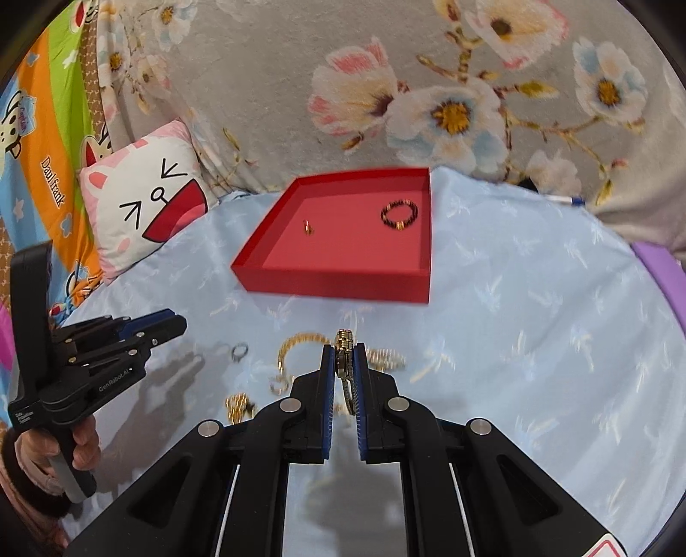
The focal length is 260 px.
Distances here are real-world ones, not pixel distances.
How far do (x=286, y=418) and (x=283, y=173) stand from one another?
0.595 meters

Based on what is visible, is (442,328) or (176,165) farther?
(176,165)

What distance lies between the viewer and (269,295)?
333 mm

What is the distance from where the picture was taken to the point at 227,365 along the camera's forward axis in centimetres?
25.8

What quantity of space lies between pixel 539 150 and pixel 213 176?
772 mm

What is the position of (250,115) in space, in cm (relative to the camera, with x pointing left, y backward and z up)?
(20.1, -45.2, 36.7)

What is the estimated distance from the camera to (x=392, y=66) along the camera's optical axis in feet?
1.020

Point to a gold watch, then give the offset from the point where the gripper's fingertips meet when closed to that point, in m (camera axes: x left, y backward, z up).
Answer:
(344, 342), offset (0.001, -0.003, 0.009)

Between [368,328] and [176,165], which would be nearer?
[368,328]

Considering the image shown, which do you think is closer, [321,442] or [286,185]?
[321,442]

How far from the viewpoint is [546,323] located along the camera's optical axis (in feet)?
0.738

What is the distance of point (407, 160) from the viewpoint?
459mm

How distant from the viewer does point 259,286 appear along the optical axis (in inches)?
12.85

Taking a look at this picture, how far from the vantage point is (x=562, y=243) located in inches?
11.12

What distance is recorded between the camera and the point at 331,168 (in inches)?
20.79

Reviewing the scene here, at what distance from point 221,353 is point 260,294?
0.321ft

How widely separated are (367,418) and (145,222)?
646 mm

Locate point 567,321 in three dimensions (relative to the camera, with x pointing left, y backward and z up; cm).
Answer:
(-24.6, -21.5, -3.7)
